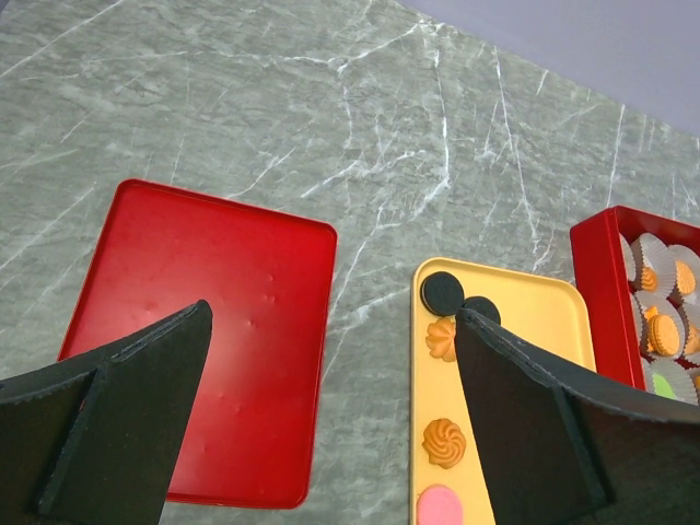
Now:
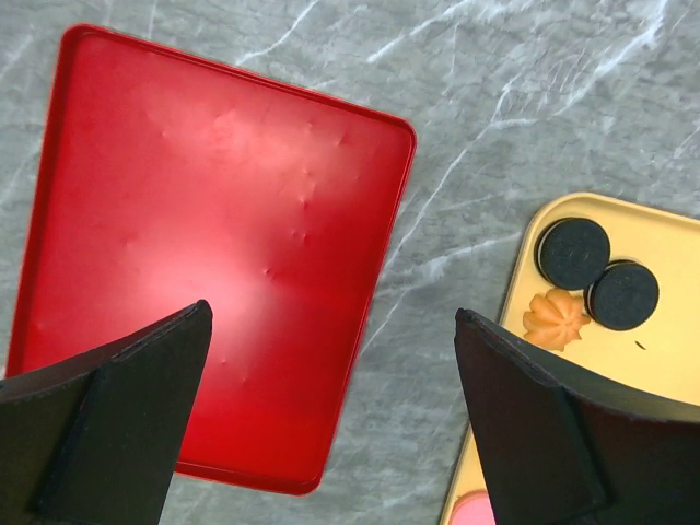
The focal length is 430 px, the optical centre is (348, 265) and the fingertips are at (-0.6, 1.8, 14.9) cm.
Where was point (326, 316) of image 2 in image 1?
[295, 351]
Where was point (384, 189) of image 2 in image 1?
[321, 264]
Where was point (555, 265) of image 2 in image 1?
[434, 300]
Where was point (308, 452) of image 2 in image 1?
[294, 469]
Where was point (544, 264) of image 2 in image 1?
[428, 301]
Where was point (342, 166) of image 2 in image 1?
[294, 253]
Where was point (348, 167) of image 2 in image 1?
[297, 253]
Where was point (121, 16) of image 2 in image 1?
[153, 177]
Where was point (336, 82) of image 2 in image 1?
[284, 208]
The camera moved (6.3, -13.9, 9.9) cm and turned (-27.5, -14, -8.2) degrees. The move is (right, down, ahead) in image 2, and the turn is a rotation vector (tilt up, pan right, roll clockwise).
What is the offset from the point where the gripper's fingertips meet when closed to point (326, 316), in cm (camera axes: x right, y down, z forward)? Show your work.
Match in image 1: (295, 351)
Lens distortion: small
Without the rotation = (295, 351) rotated by (27.5, 14, 8.2) degrees = (406, 139)
Parallax in y = 139 − 316 = -177 px
Pixels from centre = 139 − 265 = -126 px
Depth = (focal length × move down − pixels from centre × move ahead) ÷ parallax = (430 × (-13.9) − (-126) × 9.9) ÷ (-177) = (-5977 − (-1247.4)) ÷ (-177) = -4729.6 ÷ (-177) = 26.7 cm
Right of the camera = (x − centre x) × depth ÷ focal length = (326 − 348) × 26.7 ÷ 430 = -1.4 cm
Down from the camera = (y − centre y) × depth ÷ focal length = (316 − 265) × 26.7 ÷ 430 = 3.2 cm
Offset = (right, down, depth) − fingertips = (-1.4, 3.2, 26.7) − (-0.6, 1.8, 14.9) = (-0.8, 1.4, 11.8) cm
Between the fingers? no
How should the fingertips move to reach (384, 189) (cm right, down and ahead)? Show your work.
Match in image 1: (321, 264)
Lens distortion: small
Without the rotation = (321, 264) rotated by (27.5, 14, 8.2) degrees = (449, 41)
Parallax in y = 41 − 189 = -148 px
Pixels from centre = 41 − 265 = -224 px
Depth = (focal length × move down − pixels from centre × move ahead) ÷ parallax = (430 × (-13.9) − (-224) × 9.9) ÷ (-148) = (-5977 − (-2217.6)) ÷ (-148) = -3759.4 ÷ (-148) = 25.4 cm
Right of the camera = (x − centre x) × depth ÷ focal length = (384 − 348) × 25.4 ÷ 430 = 2.1 cm
Down from the camera = (y − centre y) × depth ÷ focal length = (189 − 265) × 25.4 ÷ 430 = -4.5 cm
Offset = (right, down, depth) − fingertips = (2.1, -4.5, 25.4) − (-0.6, 1.8, 14.9) = (2.7, -6.3, 10.5) cm
Between the fingers? no
